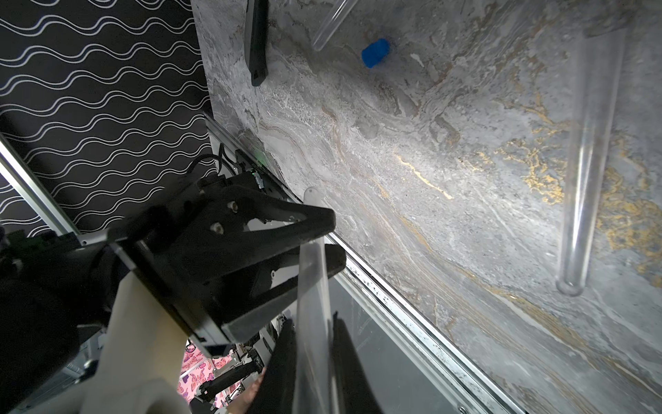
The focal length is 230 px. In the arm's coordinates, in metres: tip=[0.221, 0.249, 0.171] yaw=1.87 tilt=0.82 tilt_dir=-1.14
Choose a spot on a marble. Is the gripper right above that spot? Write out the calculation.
Marble: at (426, 140)
Going straight down, the gripper lands at: (469, 192)
Error right in the image ≈ -0.045 m
Error up in the image ≈ 0.031 m
Image right, in the arm's axes = (cos(yaw), sin(yaw)) = (cos(1.87), sin(1.87)) = (-0.295, 0.956)
Image up, in the arm's axes = (-sin(yaw), cos(yaw)) = (-0.956, -0.295)
Move = error right * image right + error up * image up = -0.045 * (-0.295, 0.956) + 0.031 * (-0.956, -0.295) = (-0.016, -0.052) m
New position = tip + move = (0.221, 0.249) + (-0.016, -0.052) = (0.205, 0.197) m
Distance to move = sqrt((-0.016)^2 + (-0.052)^2) = 0.054 m
Lined up (within 0.02 m)? 0.054 >= 0.02, so no
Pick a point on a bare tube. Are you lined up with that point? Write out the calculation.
Bare tube: at (320, 39)
Going straight down, the gripper lands at: (469, 192)
Error right in the image ≈ -0.179 m
Error up in the image ≈ 0.100 m
Image right, in the arm's axes = (cos(yaw), sin(yaw)) = (cos(1.87), sin(1.87)) = (-0.295, 0.956)
Image up, in the arm's axes = (-sin(yaw), cos(yaw)) = (-0.956, -0.295)
Move = error right * image right + error up * image up = -0.179 * (-0.295, 0.956) + 0.100 * (-0.956, -0.295) = (-0.043, -0.201) m
New position = tip + move = (0.221, 0.249) + (-0.043, -0.201) = (0.178, 0.048) m
Distance to move = sqrt((-0.043)^2 + (-0.201)^2) = 0.206 m
Lined up (within 0.02 m)? 0.206 >= 0.02, so no
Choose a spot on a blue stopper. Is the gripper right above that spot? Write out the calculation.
Blue stopper: at (373, 53)
Going straight down, the gripper lands at: (469, 192)
Error right in the image ≈ -0.101 m
Error up in the image ≈ 0.090 m
Image right, in the arm's axes = (cos(yaw), sin(yaw)) = (cos(1.87), sin(1.87)) = (-0.295, 0.956)
Image up, in the arm's axes = (-sin(yaw), cos(yaw)) = (-0.956, -0.295)
Move = error right * image right + error up * image up = -0.101 * (-0.295, 0.956) + 0.090 * (-0.956, -0.295) = (-0.056, -0.123) m
New position = tip + move = (0.221, 0.249) + (-0.056, -0.123) = (0.165, 0.126) m
Distance to move = sqrt((-0.056)^2 + (-0.123)^2) = 0.135 m
Lined up (within 0.02 m)? 0.135 >= 0.02, so no
